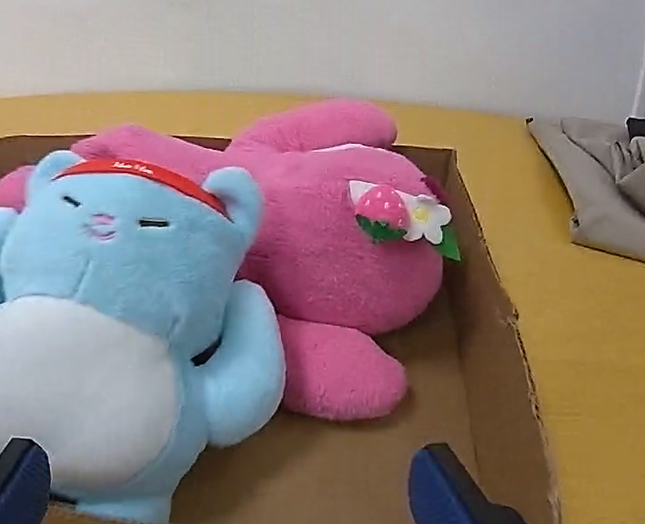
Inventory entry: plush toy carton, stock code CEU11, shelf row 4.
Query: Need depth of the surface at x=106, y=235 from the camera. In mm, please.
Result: 230 mm
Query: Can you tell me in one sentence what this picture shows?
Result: A light blue plush toy with a red headband and a pink plush toy lie in a cardboard box on a yellow surface, with some grey-brown fabric off to the right.
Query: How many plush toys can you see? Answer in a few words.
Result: Two plush toys
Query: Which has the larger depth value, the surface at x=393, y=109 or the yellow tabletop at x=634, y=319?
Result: The surface at x=393, y=109
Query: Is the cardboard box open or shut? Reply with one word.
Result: Open
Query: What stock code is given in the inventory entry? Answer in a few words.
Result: CEU11
